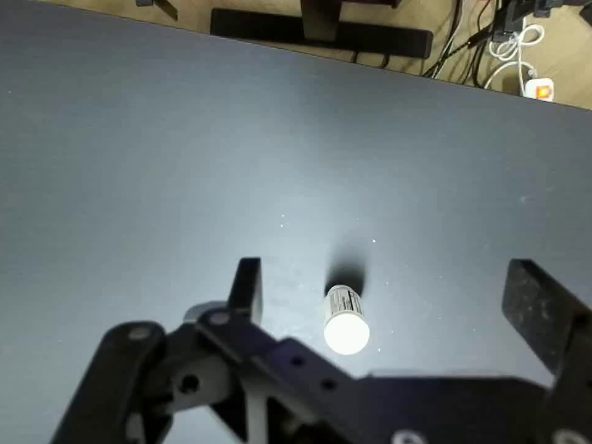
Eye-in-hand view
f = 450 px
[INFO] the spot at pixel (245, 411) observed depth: 101 millimeters
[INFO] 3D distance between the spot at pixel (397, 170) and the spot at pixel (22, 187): 479 millimeters
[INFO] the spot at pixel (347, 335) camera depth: 497 millimeters
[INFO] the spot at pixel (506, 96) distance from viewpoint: 542 millimeters
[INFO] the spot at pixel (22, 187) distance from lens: 587 millimeters
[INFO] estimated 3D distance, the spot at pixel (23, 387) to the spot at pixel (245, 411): 689 millimeters
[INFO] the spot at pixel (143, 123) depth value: 564 millimeters
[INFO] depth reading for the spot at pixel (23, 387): 645 millimeters
